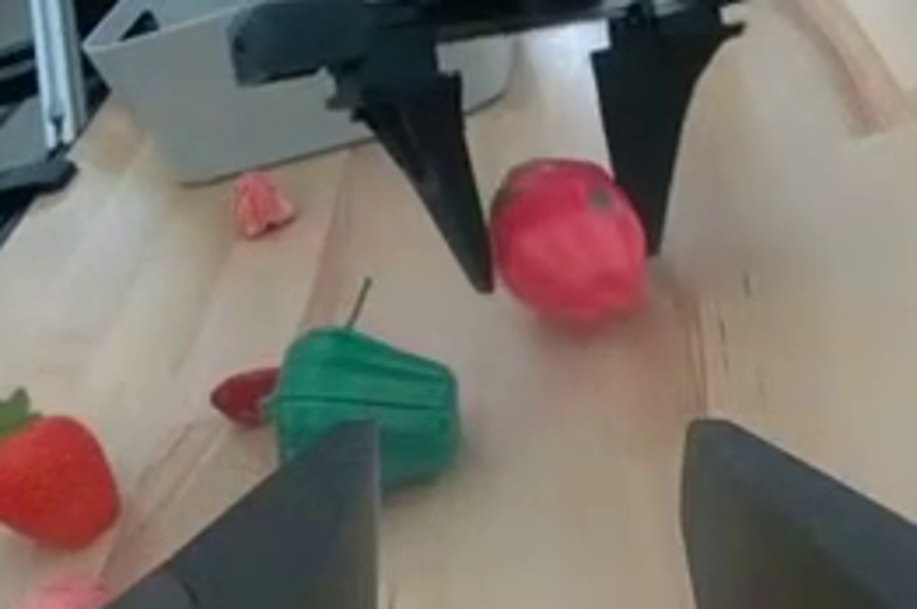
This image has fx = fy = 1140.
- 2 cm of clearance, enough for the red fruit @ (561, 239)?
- no
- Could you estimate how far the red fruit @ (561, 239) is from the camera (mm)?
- 342 mm
